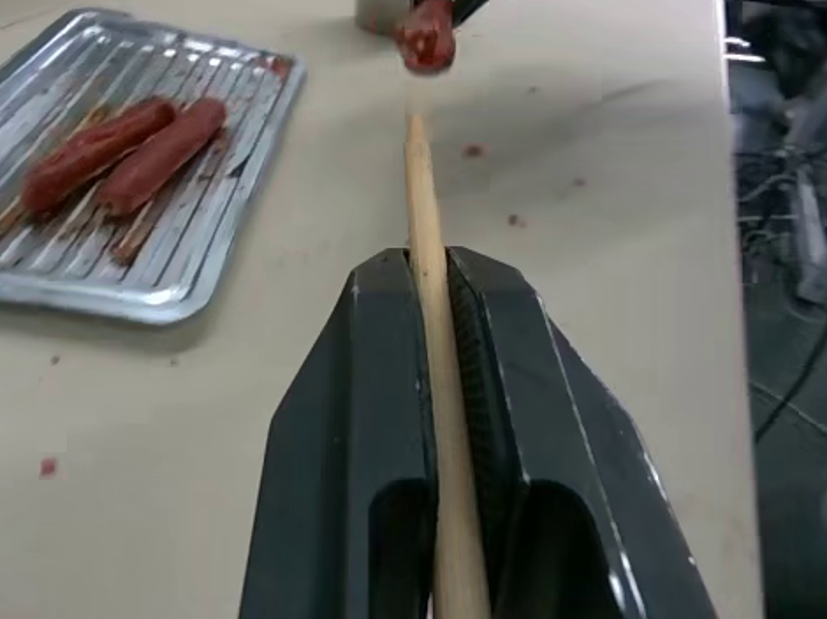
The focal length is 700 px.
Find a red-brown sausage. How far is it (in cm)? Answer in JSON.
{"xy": [424, 34], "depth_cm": 30.7}
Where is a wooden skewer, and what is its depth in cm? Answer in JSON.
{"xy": [460, 600], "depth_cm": 6.2}
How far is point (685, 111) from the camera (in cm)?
44.0
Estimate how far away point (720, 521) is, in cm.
21.1
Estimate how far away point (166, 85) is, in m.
0.360
